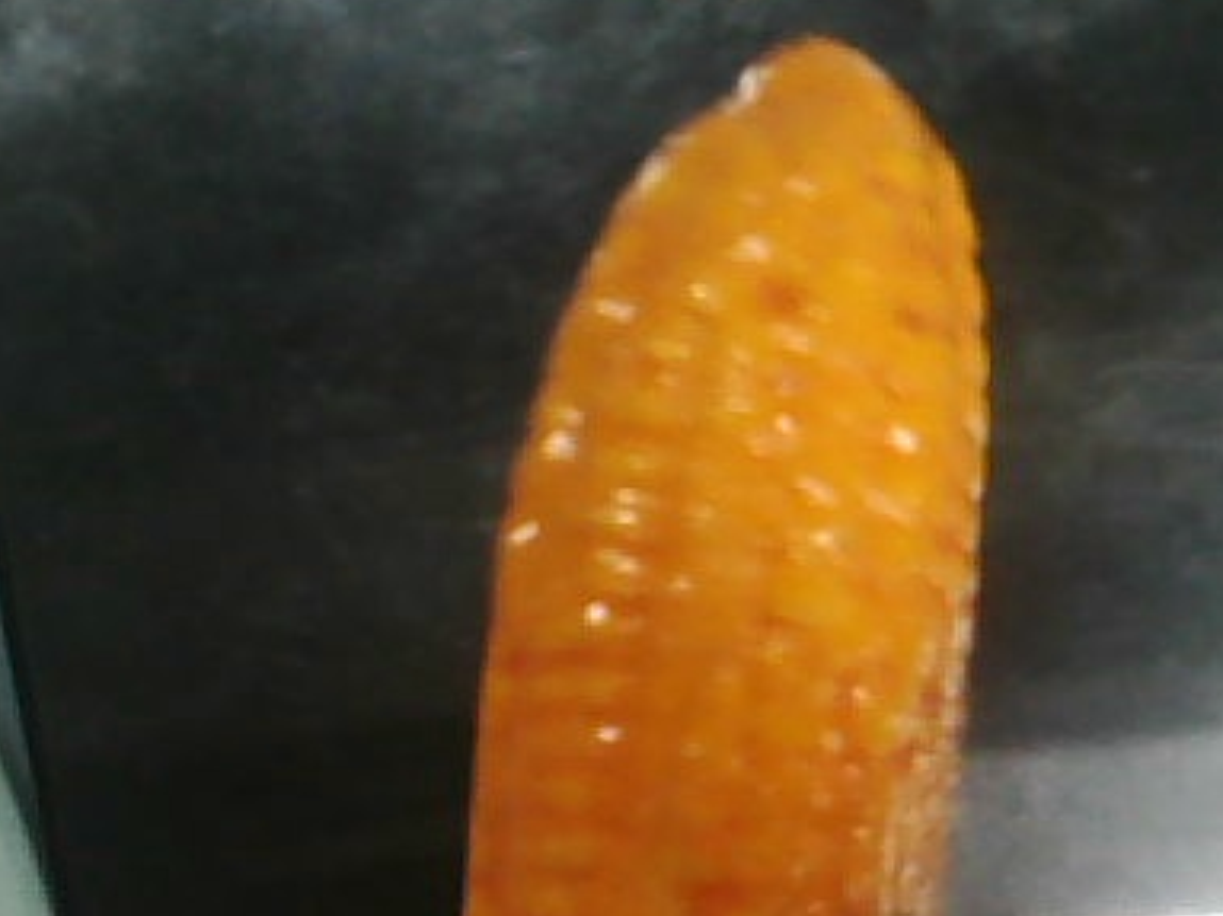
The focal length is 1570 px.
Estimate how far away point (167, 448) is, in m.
0.157
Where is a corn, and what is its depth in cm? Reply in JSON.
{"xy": [732, 754], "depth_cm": 10.6}
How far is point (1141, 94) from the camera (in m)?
0.146
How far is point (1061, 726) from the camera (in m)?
0.153
